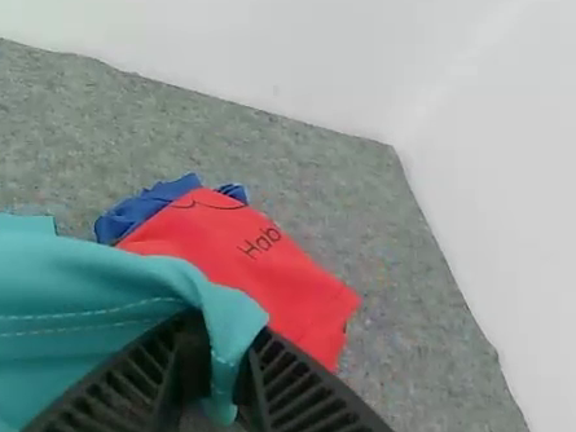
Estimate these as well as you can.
<question>Determine the additional camera distance of point column 394, row 5 over point column 64, row 228.
A: 7 inches B: 16 inches C: 3 inches D: 34 inches</question>
<answer>A</answer>
<question>Determine the additional camera distance of point column 153, row 67 over point column 179, row 347.
A: 31 inches B: 19 inches C: 12 inches D: 48 inches</question>
<answer>B</answer>
<question>What depth does the camera see point column 370, row 302 at?
A: 22 inches B: 88 inches C: 177 inches D: 44 inches</question>
<answer>A</answer>
<question>Estimate the true distance between point column 64, row 228 and point column 370, row 302.
A: 18 inches B: 27 inches C: 11 inches D: 43 inches</question>
<answer>C</answer>
<question>How much is the distance from point column 488, row 14 to point column 526, row 98?
A: 2 inches B: 4 inches</question>
<answer>B</answer>
<question>What's the depth of point column 526, row 98 in this frame?
A: 119 inches B: 41 inches C: 24 inches D: 70 inches</question>
<answer>C</answer>
<question>From this vantage point, how far off is point column 488, row 14?
A: 7 inches B: 25 inches C: 3 inches D: 13 inches</question>
<answer>B</answer>
<question>Please give distance of point column 394, row 5 from point column 153, row 67.
A: 10 inches B: 16 inches C: 6 inches</question>
<answer>A</answer>
